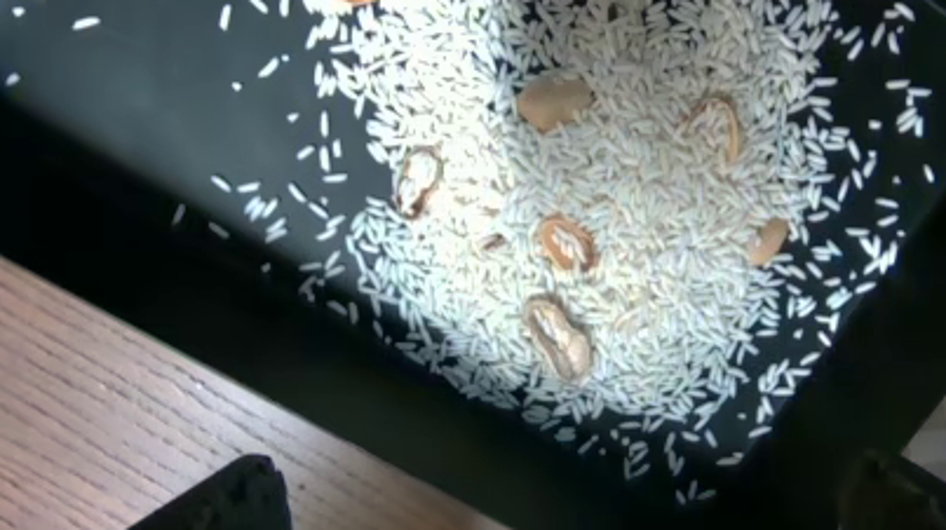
Do you know how far the fingertips are from the black tray @ (930, 385)?

Something like 146 millimetres.

Looking at the image, is the rice @ (484, 322) situated on the gripper's left or right?

Left, as far as I can tell.

Along the approach direction, how far must the gripper still advance to reach the rice @ (484, 322)?

Around 114 millimetres forward.

